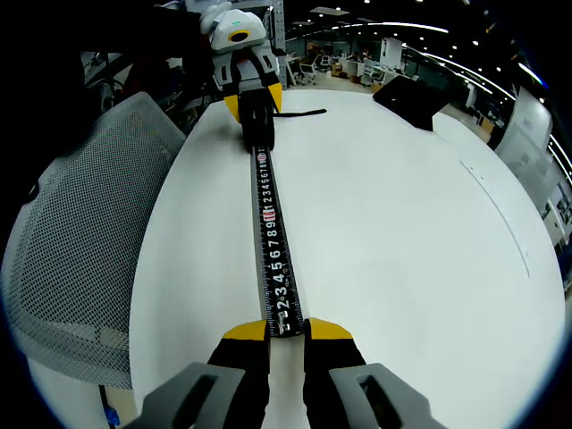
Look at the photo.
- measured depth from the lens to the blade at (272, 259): 142 mm.
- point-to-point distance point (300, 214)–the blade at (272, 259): 58 mm.
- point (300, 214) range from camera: 181 mm.
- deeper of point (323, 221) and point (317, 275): Point (323, 221).
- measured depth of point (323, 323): 97 mm.
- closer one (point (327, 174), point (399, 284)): Point (399, 284).
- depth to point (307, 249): 159 mm.
